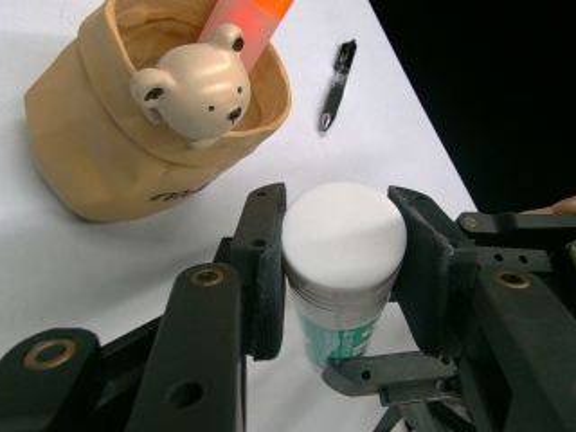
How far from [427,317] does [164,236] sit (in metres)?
0.142

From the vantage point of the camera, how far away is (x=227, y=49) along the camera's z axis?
0.361ft

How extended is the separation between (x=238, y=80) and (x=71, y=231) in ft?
0.341

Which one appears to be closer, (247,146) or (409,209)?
(409,209)

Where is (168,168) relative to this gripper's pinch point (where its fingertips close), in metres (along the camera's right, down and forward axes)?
(-0.058, -0.019, 0.030)

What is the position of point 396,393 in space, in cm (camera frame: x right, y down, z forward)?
(3.6, 5.8, 12.6)

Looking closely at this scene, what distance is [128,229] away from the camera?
18.3cm

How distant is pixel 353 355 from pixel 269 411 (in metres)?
0.090

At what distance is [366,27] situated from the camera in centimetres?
44.9

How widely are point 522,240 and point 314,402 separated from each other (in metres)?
0.139

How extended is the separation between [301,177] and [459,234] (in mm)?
199

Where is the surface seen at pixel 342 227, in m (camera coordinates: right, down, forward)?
(0.014, 0.003, 0.097)

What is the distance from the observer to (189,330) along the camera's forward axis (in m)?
0.062

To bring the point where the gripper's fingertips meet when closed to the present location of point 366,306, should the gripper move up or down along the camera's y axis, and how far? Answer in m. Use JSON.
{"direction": "down", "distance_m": 0.020}

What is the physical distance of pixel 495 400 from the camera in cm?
6.6

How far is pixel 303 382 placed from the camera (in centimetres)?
21.7

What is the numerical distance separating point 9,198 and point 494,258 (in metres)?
0.189

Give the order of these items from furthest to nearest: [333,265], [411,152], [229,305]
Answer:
[411,152], [333,265], [229,305]

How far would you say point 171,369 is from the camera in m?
0.054

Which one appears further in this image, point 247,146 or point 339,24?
point 339,24

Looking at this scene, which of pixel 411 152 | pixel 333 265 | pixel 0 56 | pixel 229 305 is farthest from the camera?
pixel 411 152

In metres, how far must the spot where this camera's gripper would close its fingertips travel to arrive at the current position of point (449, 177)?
0.393

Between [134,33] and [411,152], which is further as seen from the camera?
[411,152]

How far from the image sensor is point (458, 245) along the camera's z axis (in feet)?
0.255

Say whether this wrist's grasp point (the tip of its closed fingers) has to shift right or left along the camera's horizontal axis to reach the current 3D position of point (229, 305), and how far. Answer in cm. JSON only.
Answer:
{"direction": "left", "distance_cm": 2.6}

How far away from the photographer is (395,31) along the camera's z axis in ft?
1.886

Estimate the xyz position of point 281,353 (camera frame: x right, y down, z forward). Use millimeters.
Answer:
(-3, 75, 214)
